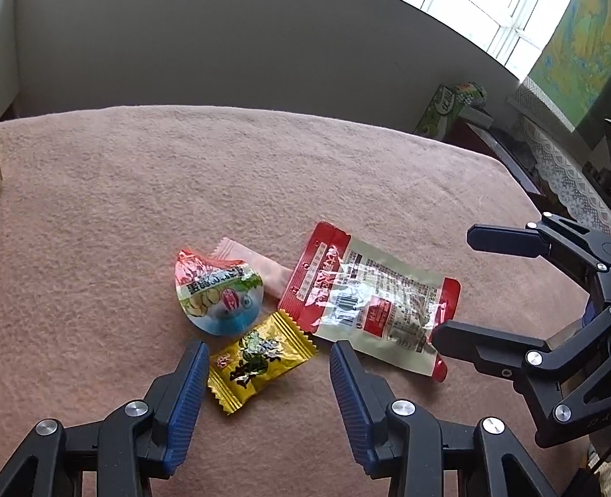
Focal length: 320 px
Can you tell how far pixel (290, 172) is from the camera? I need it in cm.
about 22.6 cm
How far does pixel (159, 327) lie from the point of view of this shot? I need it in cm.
about 12.4 cm
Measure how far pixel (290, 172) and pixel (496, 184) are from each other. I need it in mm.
about 335 mm
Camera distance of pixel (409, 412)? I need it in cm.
about 7.4 cm
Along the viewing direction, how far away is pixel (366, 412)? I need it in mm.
about 76 mm
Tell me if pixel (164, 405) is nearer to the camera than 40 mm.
no
